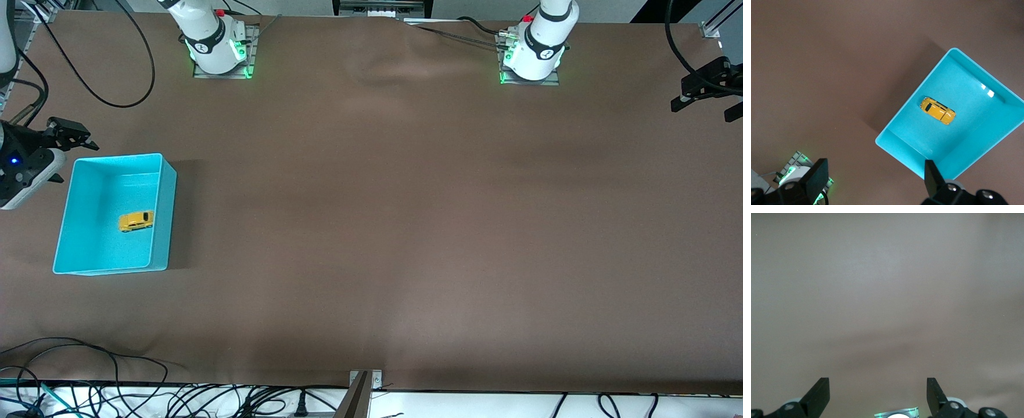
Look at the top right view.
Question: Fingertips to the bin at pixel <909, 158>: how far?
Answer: About 14.0 in

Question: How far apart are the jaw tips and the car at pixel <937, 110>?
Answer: About 13.6 in

